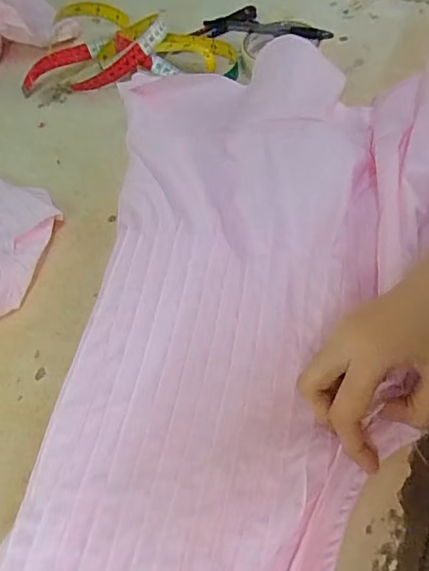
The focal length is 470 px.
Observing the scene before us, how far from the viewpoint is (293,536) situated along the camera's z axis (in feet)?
0.847

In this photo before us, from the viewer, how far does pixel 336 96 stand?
1.451ft

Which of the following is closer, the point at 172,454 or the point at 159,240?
the point at 172,454

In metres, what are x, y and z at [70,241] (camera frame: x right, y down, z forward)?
(-0.126, -0.039, 0.412)

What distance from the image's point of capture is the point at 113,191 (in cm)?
43.5

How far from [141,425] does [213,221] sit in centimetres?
16.8

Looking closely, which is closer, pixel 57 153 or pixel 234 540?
pixel 234 540

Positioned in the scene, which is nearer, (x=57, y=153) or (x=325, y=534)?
(x=325, y=534)

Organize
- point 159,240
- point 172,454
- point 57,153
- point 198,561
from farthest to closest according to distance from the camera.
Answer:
point 57,153 > point 159,240 > point 172,454 > point 198,561

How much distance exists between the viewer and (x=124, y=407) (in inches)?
11.67

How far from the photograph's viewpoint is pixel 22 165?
0.473m

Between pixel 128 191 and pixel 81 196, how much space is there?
66mm

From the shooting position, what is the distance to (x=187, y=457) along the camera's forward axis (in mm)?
275

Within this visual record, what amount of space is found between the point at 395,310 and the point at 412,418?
0.062 m

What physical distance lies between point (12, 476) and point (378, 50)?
1.767 ft

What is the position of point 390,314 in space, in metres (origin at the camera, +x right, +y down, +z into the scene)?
(0.100, 0.017, 0.267)

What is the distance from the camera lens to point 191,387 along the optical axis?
0.306 meters

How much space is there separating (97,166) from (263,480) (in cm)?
33.3

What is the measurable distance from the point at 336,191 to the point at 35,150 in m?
0.312

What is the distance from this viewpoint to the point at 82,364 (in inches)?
12.45

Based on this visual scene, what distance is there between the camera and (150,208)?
388mm

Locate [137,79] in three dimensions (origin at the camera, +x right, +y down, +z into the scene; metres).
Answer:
(-0.075, -0.199, 0.456)

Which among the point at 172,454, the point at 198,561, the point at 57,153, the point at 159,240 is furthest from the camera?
the point at 57,153
